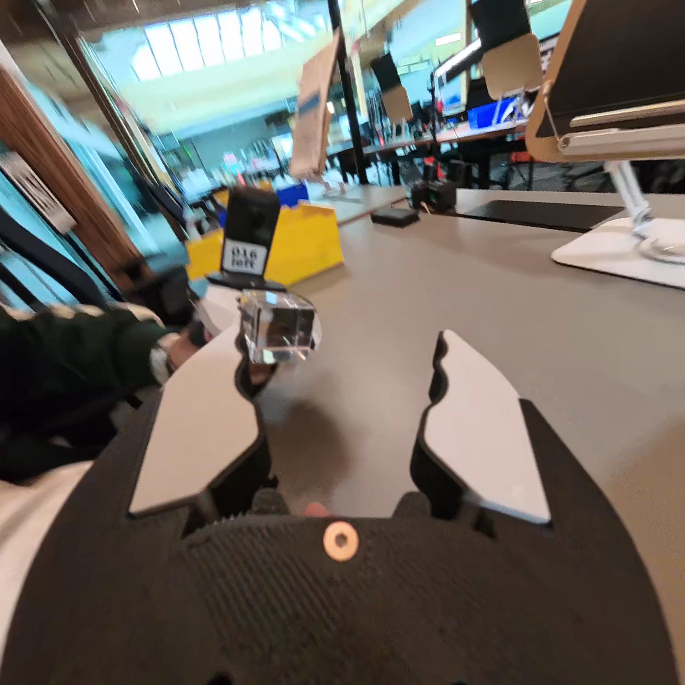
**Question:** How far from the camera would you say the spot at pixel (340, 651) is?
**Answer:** 0.039 m

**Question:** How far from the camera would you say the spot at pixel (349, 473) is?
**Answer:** 0.226 m

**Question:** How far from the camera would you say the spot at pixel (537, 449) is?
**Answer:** 0.072 m

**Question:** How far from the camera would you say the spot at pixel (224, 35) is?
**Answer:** 4.815 m

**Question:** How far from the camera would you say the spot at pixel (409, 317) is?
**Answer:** 0.374 m

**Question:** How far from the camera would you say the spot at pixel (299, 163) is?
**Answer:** 1.257 m

